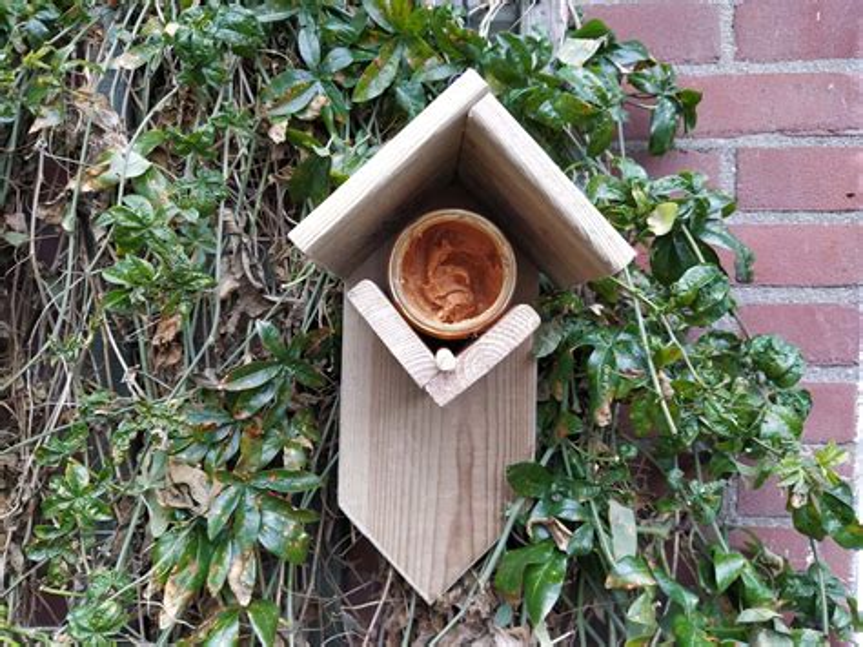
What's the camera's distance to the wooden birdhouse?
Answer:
The wooden birdhouse sits about 0.93 meters away.
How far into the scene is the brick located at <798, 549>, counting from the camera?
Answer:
It's about 1.07 meters away.
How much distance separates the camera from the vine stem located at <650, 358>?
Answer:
Looks like 0.96 meters.
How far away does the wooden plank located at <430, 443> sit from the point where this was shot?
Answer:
Maybe 0.99 meters.
